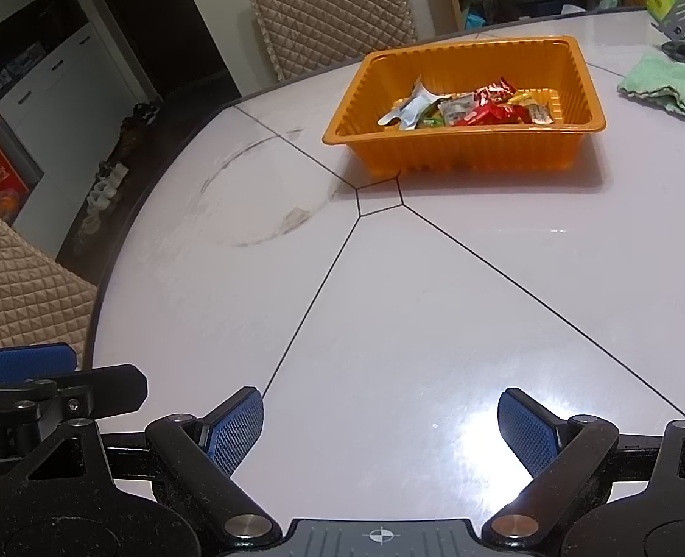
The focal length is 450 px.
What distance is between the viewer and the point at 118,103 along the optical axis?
274.7cm

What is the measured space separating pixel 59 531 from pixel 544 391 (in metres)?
0.309

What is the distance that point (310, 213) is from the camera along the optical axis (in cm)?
49.3

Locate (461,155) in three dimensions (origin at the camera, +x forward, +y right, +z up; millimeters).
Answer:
(435, 118, 125)

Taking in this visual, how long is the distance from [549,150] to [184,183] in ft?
1.633

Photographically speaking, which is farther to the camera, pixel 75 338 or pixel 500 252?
pixel 75 338

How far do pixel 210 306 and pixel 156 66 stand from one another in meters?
3.191

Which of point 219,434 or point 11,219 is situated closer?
point 219,434

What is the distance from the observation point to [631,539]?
0.046m

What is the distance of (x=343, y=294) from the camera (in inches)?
16.08

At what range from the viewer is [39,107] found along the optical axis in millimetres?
1989

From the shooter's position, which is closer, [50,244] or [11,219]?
[11,219]

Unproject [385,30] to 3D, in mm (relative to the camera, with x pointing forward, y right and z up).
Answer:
(1189, 114, 725)

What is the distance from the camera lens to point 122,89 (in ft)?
9.175

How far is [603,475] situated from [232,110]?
2.600 ft

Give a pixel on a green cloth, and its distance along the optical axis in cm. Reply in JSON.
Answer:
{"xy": [671, 87], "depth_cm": 39.4}

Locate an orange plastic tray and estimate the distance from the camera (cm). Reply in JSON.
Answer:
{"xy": [346, 124], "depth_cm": 47.2}

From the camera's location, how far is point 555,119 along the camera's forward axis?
1.521 ft

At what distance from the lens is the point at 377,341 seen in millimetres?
367
